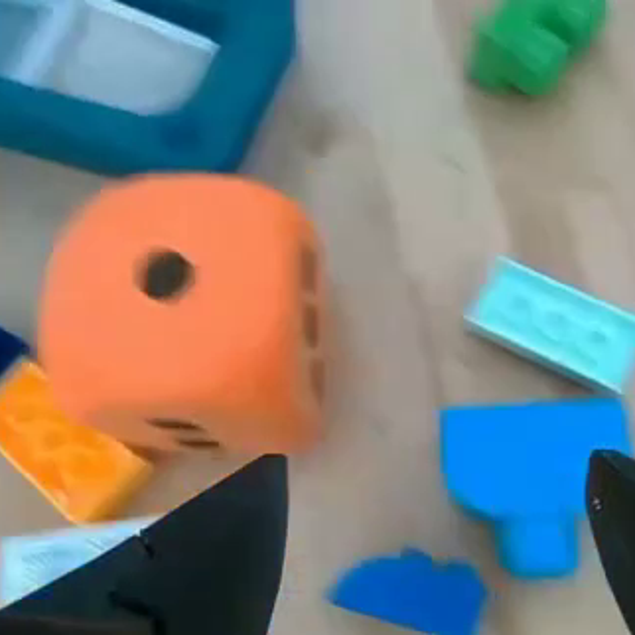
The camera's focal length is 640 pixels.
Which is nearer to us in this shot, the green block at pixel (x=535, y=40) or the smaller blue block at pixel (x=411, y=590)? the smaller blue block
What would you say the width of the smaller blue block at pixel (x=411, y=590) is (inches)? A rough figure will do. 1 in, roughly.
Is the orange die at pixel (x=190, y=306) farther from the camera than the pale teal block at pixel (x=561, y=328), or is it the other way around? The pale teal block is the farther one.
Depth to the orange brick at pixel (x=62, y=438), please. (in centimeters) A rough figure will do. 24 cm, roughly.
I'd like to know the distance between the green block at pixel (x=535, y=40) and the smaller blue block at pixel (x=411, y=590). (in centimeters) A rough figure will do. Straight line: 23 cm.
